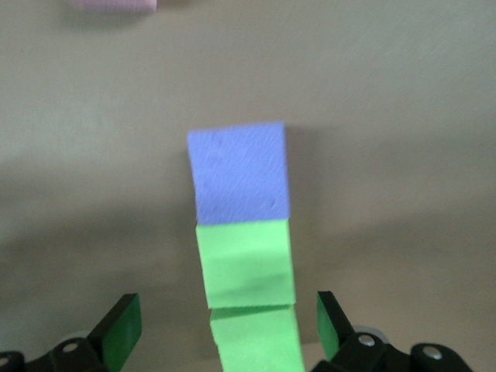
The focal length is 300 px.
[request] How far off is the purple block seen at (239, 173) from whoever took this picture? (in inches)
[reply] Around 7.3 inches
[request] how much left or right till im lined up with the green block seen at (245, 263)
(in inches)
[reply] 0.3 inches right
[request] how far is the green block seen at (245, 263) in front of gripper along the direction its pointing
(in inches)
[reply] Around 1.6 inches
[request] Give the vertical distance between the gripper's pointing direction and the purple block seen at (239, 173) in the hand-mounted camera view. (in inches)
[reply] 2.6 inches up
